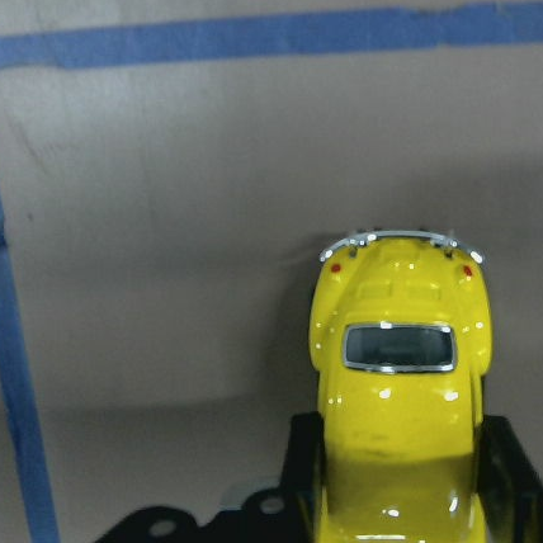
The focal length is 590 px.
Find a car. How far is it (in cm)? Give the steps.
Position in the image: (401, 378)
Endpoints: (317, 387), (481, 387)
Size in the image = 481 - 317 = 164 px
Real size ≈ 3.8 cm
Distance = focal length * real size / size in the image = 590 * 3.8 / 164 = 13.7 cm
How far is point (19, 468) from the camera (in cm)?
18.8
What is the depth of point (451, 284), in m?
0.141
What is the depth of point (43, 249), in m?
0.172
